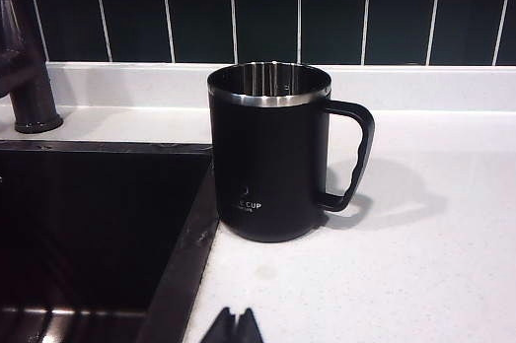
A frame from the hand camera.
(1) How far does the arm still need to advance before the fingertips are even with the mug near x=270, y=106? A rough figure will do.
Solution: Approx. 0.19 m.
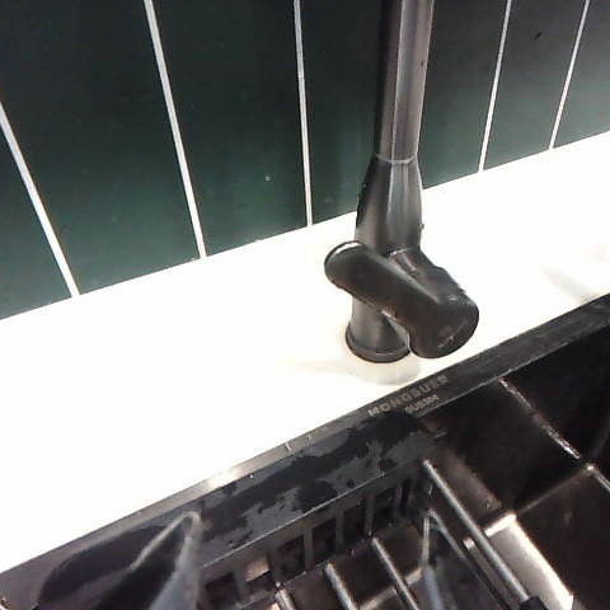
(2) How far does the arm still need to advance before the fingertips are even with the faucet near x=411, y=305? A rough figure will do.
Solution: Approx. 0.18 m.
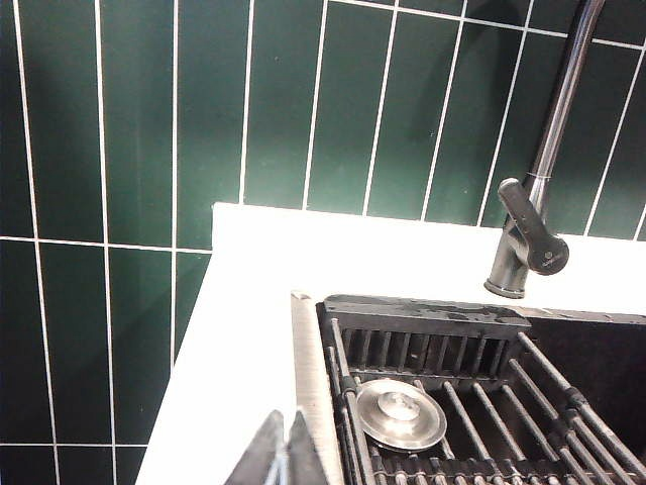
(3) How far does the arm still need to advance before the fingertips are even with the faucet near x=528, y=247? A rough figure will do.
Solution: Approx. 0.34 m.
